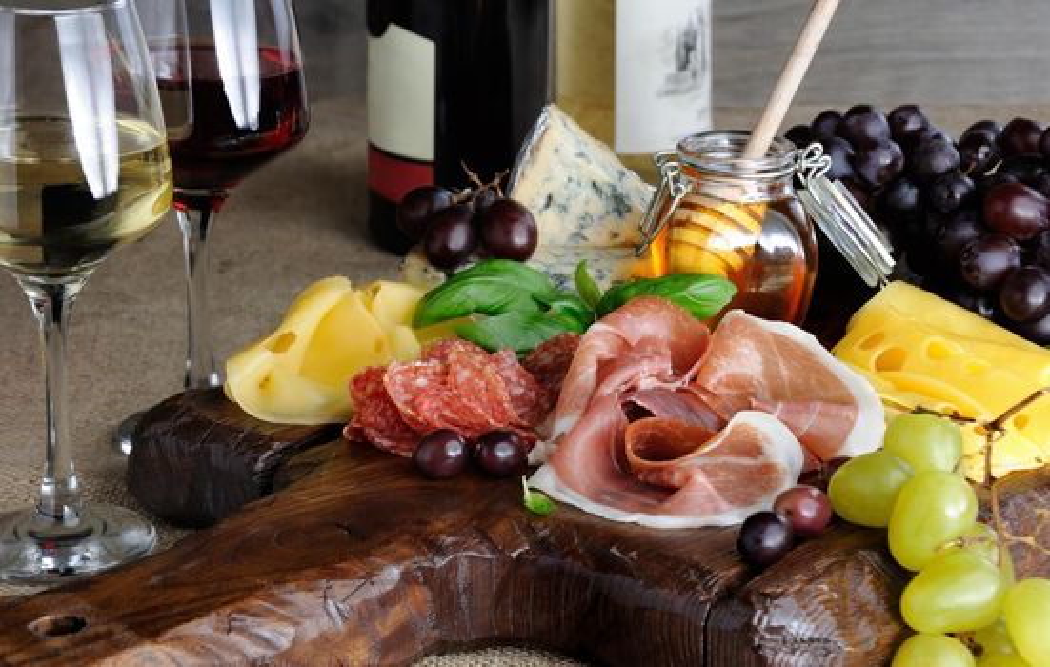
i need the depth for the blue cheese wedge
(1) 645 millimeters (2) 2364 millimeters (3) 1235 millimeters
(3)
From this vantage point, how far off is the metal clasp lid located at (x=843, y=218)?
(1) 1161 millimeters (2) 3074 millimeters (3) 1889 millimeters
(1)
Please tell me the depth of the glass honey jar as seen from the camera.
(1) 686 millimeters (2) 1877 millimeters (3) 1134 millimeters
(3)
quick q: the prosciutto slice located at (x=671, y=467) under 2000 millimeters from the cam?
(1) Yes (2) No
(1)
Camera-to-cured ham located at (x=698, y=418) range?
(1) 652 millimeters (2) 1040 millimeters
(2)
Which is further into the scene, the surface at (x=746, y=515) or the surface at (x=273, y=292)?
(1) the surface at (x=746, y=515) (2) the surface at (x=273, y=292)
(2)
